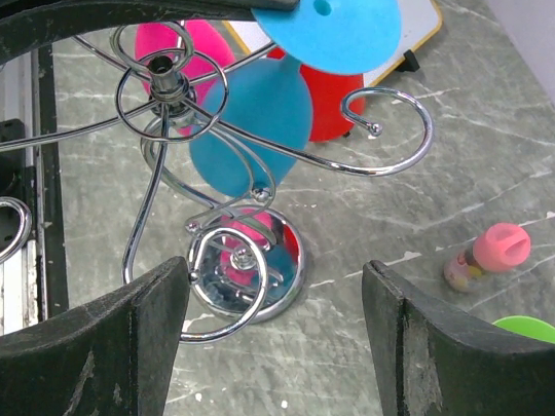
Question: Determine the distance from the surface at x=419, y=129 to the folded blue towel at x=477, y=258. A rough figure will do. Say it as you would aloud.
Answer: not in the image

